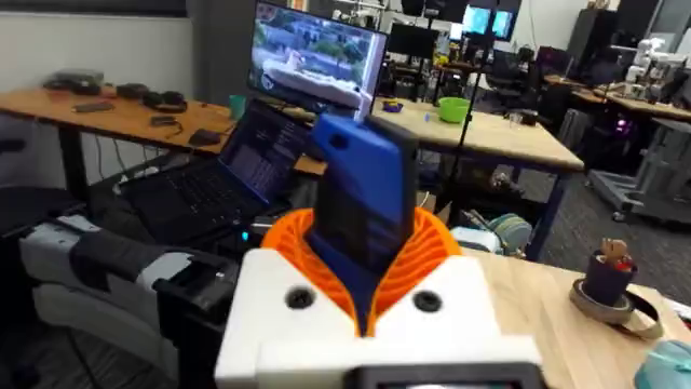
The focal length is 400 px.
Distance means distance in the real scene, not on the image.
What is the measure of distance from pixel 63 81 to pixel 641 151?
16.031ft

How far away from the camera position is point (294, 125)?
0.971 meters

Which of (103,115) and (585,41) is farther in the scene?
(585,41)

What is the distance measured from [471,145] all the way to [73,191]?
2338 mm

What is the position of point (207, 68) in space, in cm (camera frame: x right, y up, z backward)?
(-121.7, 103.6, -338.3)

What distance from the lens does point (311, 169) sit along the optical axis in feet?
4.953

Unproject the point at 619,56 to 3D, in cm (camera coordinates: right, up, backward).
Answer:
(382.1, 188.8, -560.3)

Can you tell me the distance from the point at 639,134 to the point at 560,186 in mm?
3020

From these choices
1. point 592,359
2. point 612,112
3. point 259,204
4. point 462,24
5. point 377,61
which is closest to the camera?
point 592,359

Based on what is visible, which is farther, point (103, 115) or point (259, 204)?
point (103, 115)

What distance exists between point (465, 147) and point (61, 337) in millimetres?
2168

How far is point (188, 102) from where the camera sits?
6.866 feet

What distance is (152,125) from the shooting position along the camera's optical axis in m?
1.679

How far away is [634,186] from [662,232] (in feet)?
2.043

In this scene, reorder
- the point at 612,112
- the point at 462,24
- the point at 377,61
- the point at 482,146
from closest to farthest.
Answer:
the point at 377,61
the point at 482,146
the point at 612,112
the point at 462,24

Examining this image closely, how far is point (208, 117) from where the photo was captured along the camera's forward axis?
190.3 centimetres

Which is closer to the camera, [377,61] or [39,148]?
[377,61]

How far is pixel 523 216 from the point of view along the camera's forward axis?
2.338m

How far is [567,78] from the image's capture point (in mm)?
5973

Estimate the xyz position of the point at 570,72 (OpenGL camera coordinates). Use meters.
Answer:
(3.324, 1.759, -5.951)

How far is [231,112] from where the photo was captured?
1946 mm

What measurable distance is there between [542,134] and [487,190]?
26.39 inches

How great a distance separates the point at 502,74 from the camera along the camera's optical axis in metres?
5.942
